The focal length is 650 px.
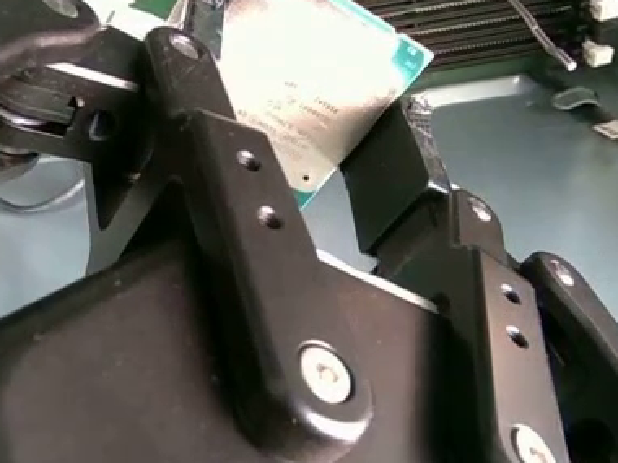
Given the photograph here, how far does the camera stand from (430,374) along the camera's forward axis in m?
0.090

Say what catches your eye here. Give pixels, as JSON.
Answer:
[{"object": "thin locking lever", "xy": [530, 21]}]

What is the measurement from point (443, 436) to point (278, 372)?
0.090 feet

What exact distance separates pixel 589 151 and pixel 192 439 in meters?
0.224

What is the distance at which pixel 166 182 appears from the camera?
9.6cm

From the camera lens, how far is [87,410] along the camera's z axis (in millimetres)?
61

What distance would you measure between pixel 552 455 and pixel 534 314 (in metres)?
0.029

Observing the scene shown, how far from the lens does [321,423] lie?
0.066 metres

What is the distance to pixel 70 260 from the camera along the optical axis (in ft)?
0.806

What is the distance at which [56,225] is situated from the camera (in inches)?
10.39

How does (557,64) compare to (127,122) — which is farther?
(557,64)

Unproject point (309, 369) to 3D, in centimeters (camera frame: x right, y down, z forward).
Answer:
(0.0, 1.5, 6.9)

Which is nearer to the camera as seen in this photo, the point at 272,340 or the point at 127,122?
the point at 272,340

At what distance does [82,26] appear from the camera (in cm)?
10.1

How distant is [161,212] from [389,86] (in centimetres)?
7.5

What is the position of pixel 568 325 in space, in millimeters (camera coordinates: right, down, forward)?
(46, 17, 120)

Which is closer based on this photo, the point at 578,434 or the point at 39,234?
the point at 578,434

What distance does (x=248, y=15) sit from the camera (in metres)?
0.141
